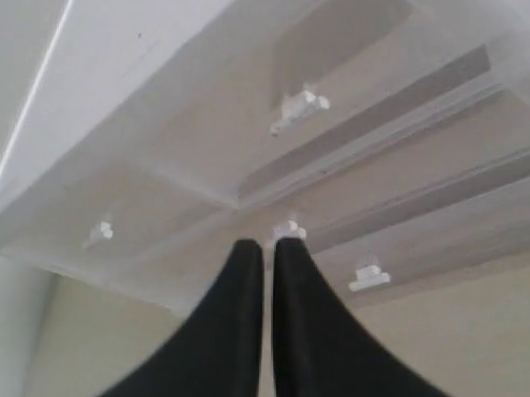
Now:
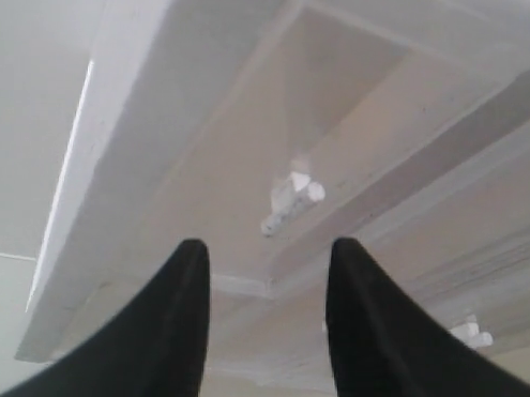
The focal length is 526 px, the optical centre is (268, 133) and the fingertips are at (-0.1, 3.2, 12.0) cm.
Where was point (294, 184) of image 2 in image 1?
[306, 97]
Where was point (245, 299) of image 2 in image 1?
[219, 205]
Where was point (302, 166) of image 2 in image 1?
[311, 88]
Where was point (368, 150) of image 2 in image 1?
[364, 83]
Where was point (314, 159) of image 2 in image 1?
[320, 87]
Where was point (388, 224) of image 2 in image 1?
[358, 146]
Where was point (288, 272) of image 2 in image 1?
[255, 189]
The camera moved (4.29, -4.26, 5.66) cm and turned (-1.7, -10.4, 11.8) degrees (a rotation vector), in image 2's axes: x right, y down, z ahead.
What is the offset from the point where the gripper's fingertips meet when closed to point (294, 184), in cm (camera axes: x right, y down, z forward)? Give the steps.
Same point in image 1: (306, 97)
Lens distortion: small
Corrected for the turn = (306, 97) rotated by (1.7, 10.4, -11.8) degrees = (394, 63)
Shift in y = 63 − 184 = -121 px
Pixels from centre = 63 − 133 = -70 px
Depth = (focal length × move down − pixels from centre × move ahead) ÷ shift = (526 × (-4.26) − (-70) × 5.66) ÷ (-121) = (-2240.76 − (-396.2)) ÷ (-121) = -1844.56 ÷ (-121) = 15.2 cm
Right of the camera = (x − centre x) × depth ÷ focal length = (294 − 268) × 15.2 ÷ 526 = 0.8 cm
Down from the camera = (y − centre y) × depth ÷ focal length = (184 − 133) × 15.2 ÷ 526 = 1.5 cm
From the fingertips = (right, down, depth) − fingertips = (0.8, 1.5, 15.2) − (-0.1, 3.2, 12.0) = (0.9, -1.7, 3.2) cm
Between the fingers? no
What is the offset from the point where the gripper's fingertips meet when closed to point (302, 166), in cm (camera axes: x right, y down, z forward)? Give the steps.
Same point in image 1: (311, 88)
Lens distortion: small
Corrected for the turn = (311, 88) rotated by (1.7, 10.4, -11.8) degrees = (397, 53)
Shift in y = 53 − 166 = -113 px
Pixels from centre = 53 − 133 = -80 px
Depth = (focal length × move down − pixels from centre × move ahead) ÷ shift = (526 × (-4.26) − (-80) × 5.66) ÷ (-113) = (-2240.76 − (-452.8)) ÷ (-113) = -1787.96 ÷ (-113) = 15.8 cm
Right of the camera = (x − centre x) × depth ÷ focal length = (302 − 268) × 15.8 ÷ 526 = 1.0 cm
Down from the camera = (y − centre y) × depth ÷ focal length = (166 − 133) × 15.8 ÷ 526 = 1.0 cm
From the fingertips = (right, down, depth) − fingertips = (1.0, 1.0, 15.8) − (-0.1, 3.2, 12.0) = (1.1, -2.2, 3.8) cm
Between the fingers? no
